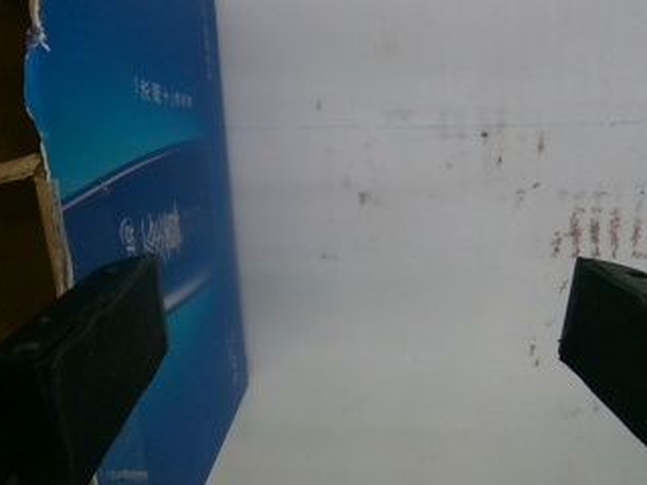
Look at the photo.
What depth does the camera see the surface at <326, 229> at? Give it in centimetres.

26.4 centimetres

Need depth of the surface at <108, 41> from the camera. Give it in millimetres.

122 millimetres

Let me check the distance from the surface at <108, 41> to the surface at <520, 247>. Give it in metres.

0.233 metres

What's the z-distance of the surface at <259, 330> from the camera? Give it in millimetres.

283 millimetres

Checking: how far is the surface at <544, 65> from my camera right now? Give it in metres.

0.236 metres

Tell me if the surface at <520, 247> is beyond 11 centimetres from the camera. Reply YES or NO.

YES

